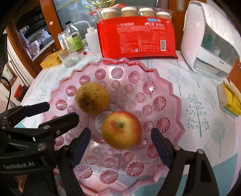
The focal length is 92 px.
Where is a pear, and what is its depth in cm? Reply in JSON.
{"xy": [92, 98], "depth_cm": 16.5}
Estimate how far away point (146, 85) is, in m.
0.188
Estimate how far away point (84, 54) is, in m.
0.377
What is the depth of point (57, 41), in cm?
42.4
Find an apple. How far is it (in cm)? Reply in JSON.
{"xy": [121, 130], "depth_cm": 12.8}
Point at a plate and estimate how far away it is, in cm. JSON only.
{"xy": [176, 105], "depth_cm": 13.3}
